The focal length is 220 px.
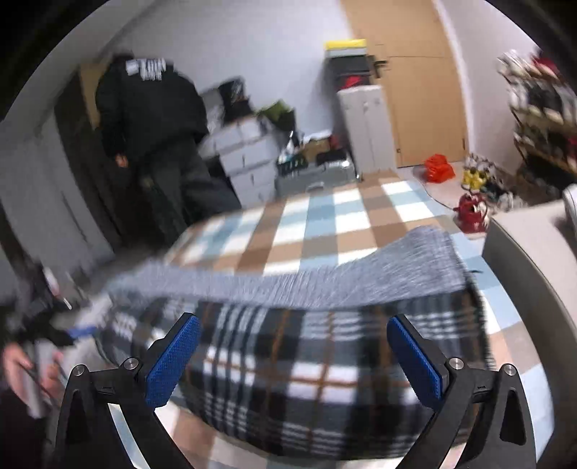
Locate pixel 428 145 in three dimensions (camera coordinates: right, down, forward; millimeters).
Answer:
(1088, -839, 1422)

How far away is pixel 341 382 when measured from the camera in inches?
6.32

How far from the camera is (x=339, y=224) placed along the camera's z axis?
1.347 feet

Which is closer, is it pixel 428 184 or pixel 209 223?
pixel 209 223

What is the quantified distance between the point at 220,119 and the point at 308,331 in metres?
1.474

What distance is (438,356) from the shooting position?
0.212 feet

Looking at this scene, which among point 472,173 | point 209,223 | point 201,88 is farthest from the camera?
point 201,88

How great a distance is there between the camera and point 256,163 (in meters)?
1.301

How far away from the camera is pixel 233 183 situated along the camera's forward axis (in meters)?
1.387

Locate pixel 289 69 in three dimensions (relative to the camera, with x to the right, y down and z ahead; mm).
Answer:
(-43, -1302, 1226)

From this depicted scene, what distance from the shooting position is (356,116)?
1.064 metres

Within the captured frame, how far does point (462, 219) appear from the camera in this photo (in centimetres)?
81.4

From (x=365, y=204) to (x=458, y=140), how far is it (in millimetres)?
1727

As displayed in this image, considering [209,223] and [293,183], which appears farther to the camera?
[293,183]

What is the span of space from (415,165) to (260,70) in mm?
1434

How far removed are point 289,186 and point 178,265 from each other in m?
0.807

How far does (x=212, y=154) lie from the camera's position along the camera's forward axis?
126.6 cm

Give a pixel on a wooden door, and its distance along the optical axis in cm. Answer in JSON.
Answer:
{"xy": [421, 83], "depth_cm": 112.6}
